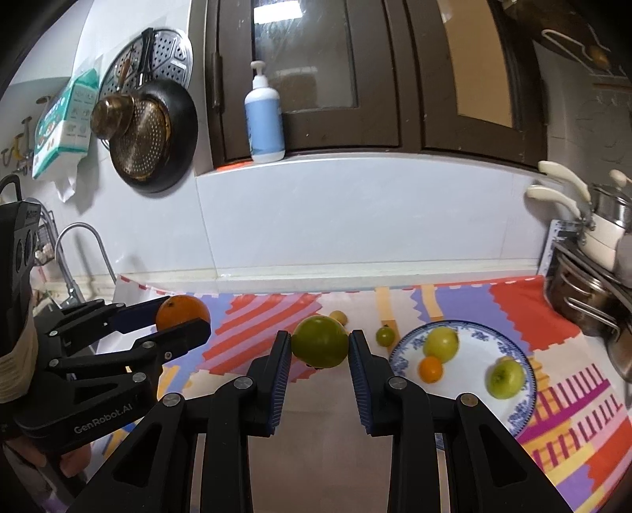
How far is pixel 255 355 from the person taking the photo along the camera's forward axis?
1.087 ft

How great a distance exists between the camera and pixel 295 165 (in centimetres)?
35.7

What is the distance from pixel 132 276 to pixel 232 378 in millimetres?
419

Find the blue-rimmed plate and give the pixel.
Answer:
[525,378]

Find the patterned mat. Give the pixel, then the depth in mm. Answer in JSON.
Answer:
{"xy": [253, 315], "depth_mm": 417}

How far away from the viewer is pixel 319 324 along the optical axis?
11.2 centimetres

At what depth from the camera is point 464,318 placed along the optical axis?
0.357 meters

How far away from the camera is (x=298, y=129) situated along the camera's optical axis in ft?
1.270

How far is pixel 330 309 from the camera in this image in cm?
41.7

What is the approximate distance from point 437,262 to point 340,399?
304 millimetres

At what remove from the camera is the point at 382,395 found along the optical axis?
0.070 metres

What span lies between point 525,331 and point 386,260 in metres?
0.294

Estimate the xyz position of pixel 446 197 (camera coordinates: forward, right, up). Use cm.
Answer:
(36.1, 21.5, 12.6)

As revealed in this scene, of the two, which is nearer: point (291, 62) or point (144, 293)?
point (291, 62)

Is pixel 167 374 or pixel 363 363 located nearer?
pixel 363 363

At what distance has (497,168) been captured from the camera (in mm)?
329

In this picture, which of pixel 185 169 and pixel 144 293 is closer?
pixel 185 169

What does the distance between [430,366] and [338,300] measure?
0.207 meters

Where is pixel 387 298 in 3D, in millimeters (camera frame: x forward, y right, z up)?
(421, 121, -48)
